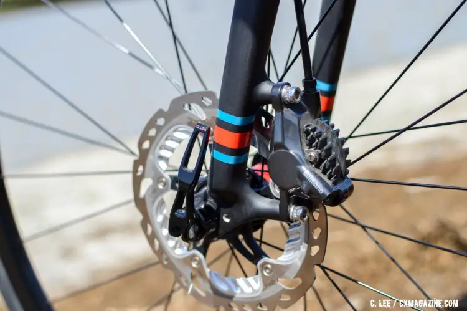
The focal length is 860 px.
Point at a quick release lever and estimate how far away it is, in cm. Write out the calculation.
Position in the image: (187, 189)
Opposite edges: (182, 239), (198, 123)
Span in pixels = √((198 − 182)² + (239 − 123)²) = 117 px
Actual span ≈ 7.1 cm
Depth = focal length × actual span ÷ span in pixels = 860 × 7.1 ÷ 117 = 52.2 cm
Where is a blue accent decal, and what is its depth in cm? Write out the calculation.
Position in the image: (235, 118)
Opposite edges: (217, 115), (252, 121)
Span in pixels = √((252 − 217)² + (121 − 115)²) = 36 px
Actual span ≈ 2.1 cm
Depth = focal length × actual span ÷ span in pixels = 860 × 2.1 ÷ 36 = 50.2 cm
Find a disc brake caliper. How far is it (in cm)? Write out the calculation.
Position in the image: (311, 163)
Opposite edges: (273, 88), (340, 203)
Span in pixels = √((340 − 273)² + (203 − 88)²) = 133 px
Actual span ≈ 7.5 cm
Depth = focal length × actual span ÷ span in pixels = 860 × 7.5 ÷ 133 = 48.5 cm
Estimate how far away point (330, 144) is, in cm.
48.7
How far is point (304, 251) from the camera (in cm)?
52.9
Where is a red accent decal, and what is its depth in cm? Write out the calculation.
Position in the image: (231, 138)
Opposite edges: (214, 134), (250, 141)
Span in pixels = √((250 − 214)² + (141 − 134)²) = 37 px
Actual span ≈ 2.2 cm
Depth = focal length × actual span ÷ span in pixels = 860 × 2.2 ÷ 37 = 51.1 cm
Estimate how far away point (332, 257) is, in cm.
83.1
